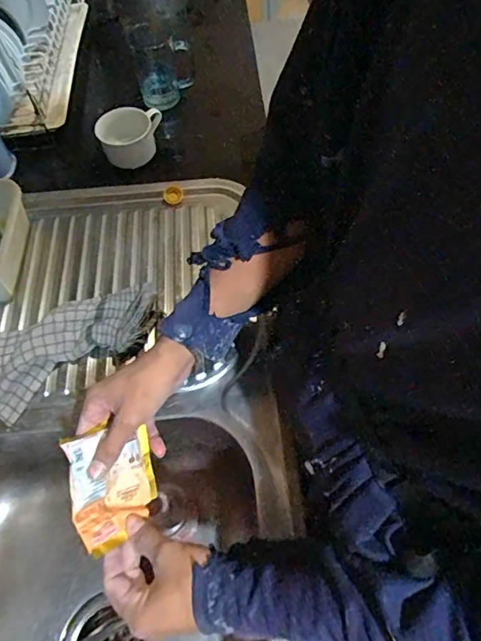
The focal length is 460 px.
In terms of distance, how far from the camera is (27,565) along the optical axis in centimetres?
70.1

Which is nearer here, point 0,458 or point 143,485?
point 143,485

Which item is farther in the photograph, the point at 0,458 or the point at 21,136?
the point at 21,136

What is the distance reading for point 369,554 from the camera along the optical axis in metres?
0.350

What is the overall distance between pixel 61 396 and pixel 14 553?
0.866 feet

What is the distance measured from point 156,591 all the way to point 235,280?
0.271 metres

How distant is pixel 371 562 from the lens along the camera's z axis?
0.348 meters

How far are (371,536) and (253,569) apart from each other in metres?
0.111

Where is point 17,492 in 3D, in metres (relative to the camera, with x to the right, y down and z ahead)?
(-0.312, 0.233, 0.711)

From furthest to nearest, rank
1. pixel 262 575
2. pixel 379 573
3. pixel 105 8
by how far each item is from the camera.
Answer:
pixel 105 8, pixel 262 575, pixel 379 573

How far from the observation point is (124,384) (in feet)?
1.554

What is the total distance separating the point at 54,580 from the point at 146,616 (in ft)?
1.116

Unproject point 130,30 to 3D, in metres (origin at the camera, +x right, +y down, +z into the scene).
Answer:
(-0.264, -0.695, 1.020)

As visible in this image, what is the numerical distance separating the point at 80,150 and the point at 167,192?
0.983 feet

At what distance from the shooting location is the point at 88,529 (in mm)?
471

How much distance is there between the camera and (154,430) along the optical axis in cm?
53.1

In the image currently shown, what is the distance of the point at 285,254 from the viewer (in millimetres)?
426

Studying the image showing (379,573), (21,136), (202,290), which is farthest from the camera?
(21,136)

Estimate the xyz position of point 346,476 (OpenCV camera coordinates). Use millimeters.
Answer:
(81, 114, 370)

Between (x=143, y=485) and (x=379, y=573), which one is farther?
(x=143, y=485)

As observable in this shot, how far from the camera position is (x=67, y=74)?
2.707ft

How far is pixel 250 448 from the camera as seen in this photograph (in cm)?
56.1

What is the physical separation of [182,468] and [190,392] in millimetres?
178
